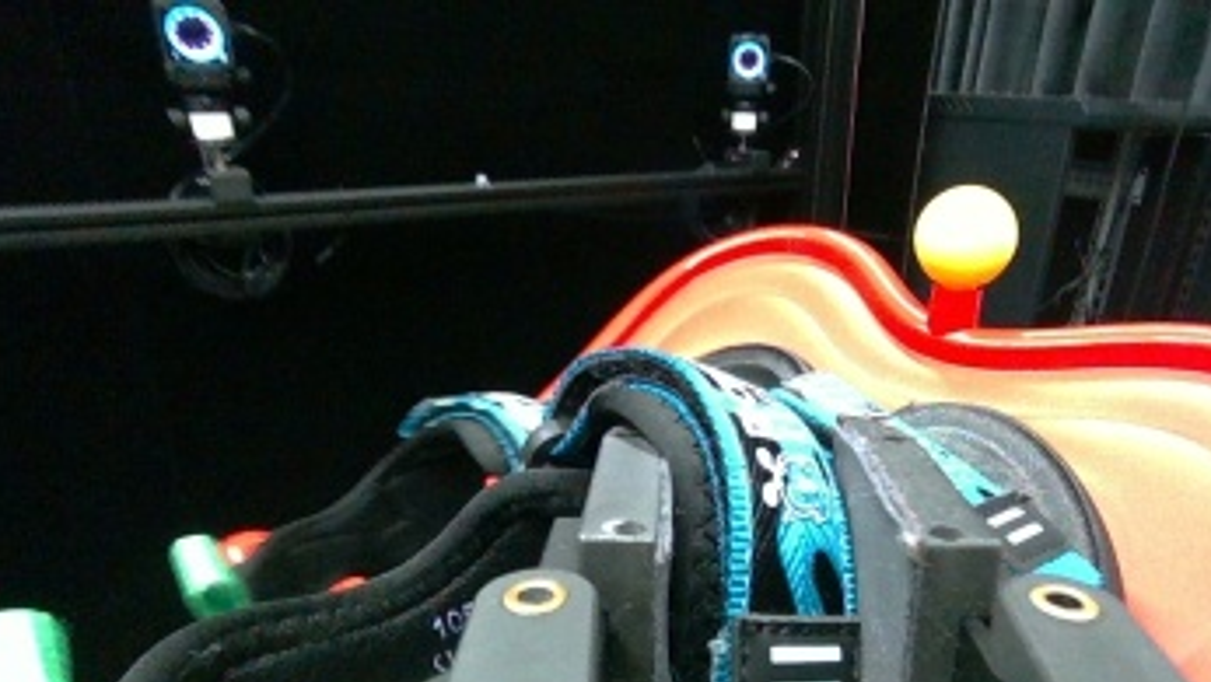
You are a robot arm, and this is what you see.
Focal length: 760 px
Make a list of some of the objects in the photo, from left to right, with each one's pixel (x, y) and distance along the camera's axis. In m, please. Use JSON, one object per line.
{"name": "motion capture camera", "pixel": [750, 54], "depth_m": 1.399}
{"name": "yellow ball", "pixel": [964, 236], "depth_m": 0.245}

